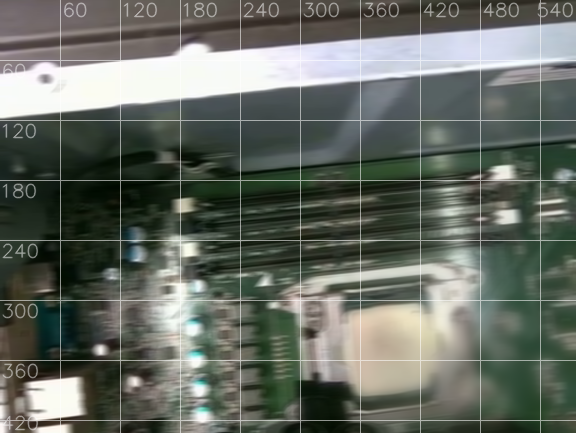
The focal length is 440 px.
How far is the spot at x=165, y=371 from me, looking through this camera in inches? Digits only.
8.4

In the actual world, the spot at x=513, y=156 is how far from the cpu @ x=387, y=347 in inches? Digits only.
4.5

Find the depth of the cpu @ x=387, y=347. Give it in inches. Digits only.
8.2

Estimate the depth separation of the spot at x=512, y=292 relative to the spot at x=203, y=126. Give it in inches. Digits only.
2.9

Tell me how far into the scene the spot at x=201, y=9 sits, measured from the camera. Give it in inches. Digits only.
2.7

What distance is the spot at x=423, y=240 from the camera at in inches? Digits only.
8.5

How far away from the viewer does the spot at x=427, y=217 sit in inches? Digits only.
8.6

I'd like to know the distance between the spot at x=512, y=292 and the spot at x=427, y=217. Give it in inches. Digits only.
2.3

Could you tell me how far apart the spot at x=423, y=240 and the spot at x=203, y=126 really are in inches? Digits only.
4.9

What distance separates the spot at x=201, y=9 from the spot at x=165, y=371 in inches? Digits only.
7.4

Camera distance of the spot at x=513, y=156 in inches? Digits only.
8.7

